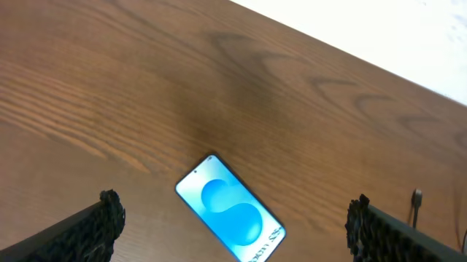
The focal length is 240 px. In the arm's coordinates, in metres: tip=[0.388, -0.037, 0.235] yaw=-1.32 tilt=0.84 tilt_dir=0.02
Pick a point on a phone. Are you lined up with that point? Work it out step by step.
Phone: pixel (249, 230)
Spot straight below the gripper: (187, 217)
Error right in the image ≈ 0.084 m
Error up in the image ≈ -0.016 m
Image right, in the arm's axes = (cos(yaw), sin(yaw)) = (cos(-1.32), sin(-1.32)) = (0.248, -0.969)
Image up, in the arm's axes = (-sin(yaw), cos(yaw)) = (0.969, 0.248)
Move = error right × image right + error up × image up = 0.084 × (0.248, -0.969) + (-0.016) × (0.969, 0.248) = (0.005, -0.085) m
Target = tip + move = (0.388, -0.037) + (0.005, -0.085) = (0.393, -0.122) m
Distance to move = √(0.005² + (-0.085)²) = 0.085 m
Lined up (within 0.02 m)? 0.085 ≥ 0.02, so no
